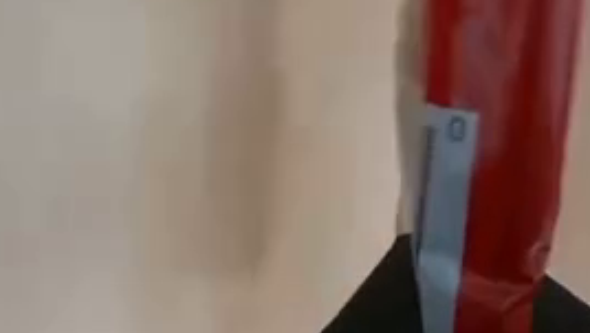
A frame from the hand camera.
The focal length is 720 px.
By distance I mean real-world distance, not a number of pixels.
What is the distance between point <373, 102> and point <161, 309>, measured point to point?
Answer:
4.0 in
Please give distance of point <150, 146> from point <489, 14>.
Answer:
7.4 in
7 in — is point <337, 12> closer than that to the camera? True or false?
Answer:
false
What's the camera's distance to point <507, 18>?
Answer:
2.6 in
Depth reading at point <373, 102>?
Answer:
10.1 in
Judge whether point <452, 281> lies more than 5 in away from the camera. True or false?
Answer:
false
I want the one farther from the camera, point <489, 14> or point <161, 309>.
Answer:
point <161, 309>
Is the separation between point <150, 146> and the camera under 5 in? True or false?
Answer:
false
